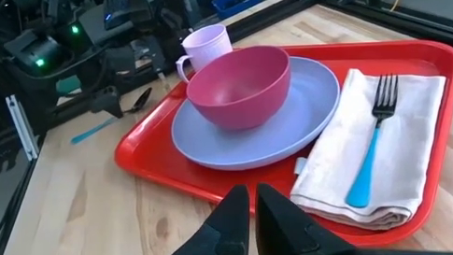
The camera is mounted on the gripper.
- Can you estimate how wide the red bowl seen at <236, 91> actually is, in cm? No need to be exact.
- around 14cm
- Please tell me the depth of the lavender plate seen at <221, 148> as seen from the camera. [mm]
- around 432mm
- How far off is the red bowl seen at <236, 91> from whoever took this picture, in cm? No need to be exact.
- around 49cm
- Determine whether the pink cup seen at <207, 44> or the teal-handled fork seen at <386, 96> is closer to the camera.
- the teal-handled fork
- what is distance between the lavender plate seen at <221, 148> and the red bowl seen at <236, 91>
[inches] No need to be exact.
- around 4in
